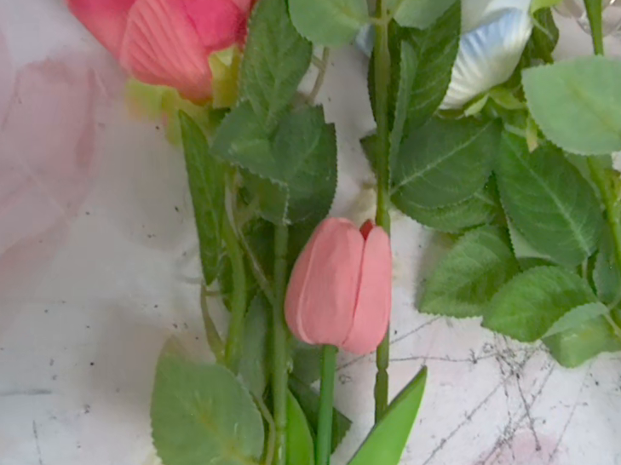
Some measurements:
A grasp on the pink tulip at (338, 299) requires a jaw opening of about 35 mm.
